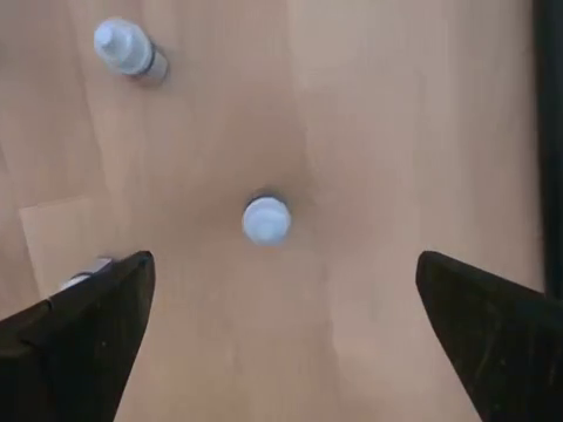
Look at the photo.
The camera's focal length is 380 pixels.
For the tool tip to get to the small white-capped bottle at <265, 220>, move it 0 cm left, 0 cm up and 4 cm forward.
